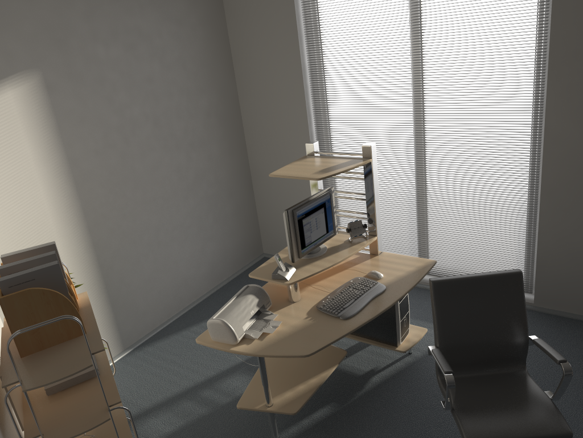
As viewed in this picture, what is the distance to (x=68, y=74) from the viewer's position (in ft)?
11.8

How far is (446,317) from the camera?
2696mm

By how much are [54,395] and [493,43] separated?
3.49m

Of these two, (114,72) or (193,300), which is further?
(193,300)

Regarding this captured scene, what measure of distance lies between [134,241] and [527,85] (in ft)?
10.7

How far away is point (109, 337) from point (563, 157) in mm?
3732

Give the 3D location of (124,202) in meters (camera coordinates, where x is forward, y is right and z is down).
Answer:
(4.09, -1.35, -0.14)

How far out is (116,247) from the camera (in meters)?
4.08

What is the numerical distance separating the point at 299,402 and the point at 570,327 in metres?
2.24

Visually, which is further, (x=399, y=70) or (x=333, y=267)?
(x=399, y=70)

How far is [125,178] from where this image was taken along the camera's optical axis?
407 cm

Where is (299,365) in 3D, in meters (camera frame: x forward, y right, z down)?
(3.39, 0.06, 0.98)

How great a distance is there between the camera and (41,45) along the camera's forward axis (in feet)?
11.2

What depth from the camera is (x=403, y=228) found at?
462 centimetres

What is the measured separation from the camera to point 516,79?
3.62 meters

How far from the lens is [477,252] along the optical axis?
4283mm

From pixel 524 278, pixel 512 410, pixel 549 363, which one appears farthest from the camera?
pixel 524 278

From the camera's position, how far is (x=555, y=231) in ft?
12.4

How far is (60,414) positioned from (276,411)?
139 cm

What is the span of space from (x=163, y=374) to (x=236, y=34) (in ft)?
10.2

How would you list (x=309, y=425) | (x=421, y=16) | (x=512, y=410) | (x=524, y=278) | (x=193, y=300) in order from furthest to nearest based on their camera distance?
(x=193, y=300) → (x=524, y=278) → (x=421, y=16) → (x=309, y=425) → (x=512, y=410)

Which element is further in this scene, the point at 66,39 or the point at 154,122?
the point at 154,122

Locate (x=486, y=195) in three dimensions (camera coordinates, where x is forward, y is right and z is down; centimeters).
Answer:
(406, 157, -19)
